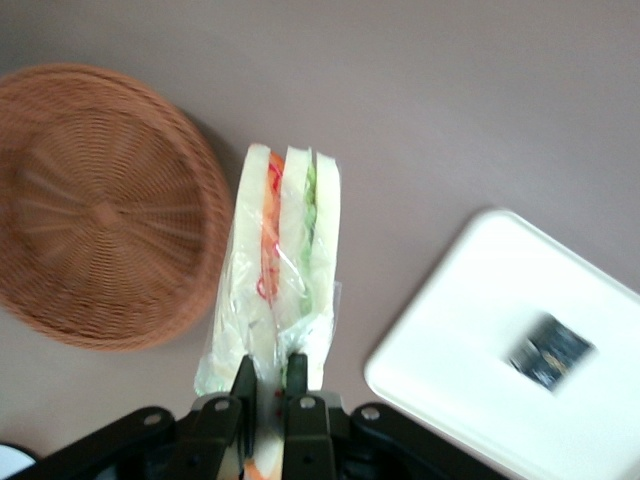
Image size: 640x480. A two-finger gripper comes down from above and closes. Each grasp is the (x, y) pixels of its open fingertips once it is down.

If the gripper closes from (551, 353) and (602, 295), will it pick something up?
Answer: No

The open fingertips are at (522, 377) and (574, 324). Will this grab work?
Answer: Yes

